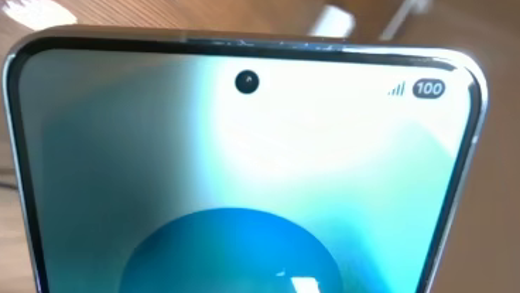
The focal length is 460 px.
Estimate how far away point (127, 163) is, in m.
0.071
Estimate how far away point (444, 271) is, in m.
0.854
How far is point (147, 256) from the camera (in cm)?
7.8
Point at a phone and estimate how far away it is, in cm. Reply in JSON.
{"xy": [242, 163], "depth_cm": 7.1}
